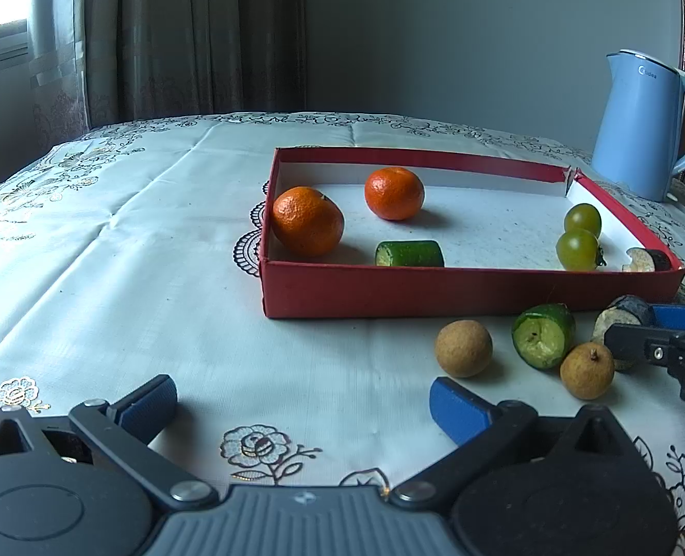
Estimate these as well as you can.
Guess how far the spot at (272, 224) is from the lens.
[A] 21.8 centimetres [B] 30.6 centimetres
A
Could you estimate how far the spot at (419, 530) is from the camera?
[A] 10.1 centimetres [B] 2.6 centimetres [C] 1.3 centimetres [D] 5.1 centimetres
D
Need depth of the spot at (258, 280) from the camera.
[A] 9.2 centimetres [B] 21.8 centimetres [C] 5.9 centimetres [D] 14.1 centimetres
B
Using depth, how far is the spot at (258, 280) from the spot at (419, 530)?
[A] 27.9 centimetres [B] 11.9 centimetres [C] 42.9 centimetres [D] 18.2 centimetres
D
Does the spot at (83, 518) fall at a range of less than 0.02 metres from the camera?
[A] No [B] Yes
A
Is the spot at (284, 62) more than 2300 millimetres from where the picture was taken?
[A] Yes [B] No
B
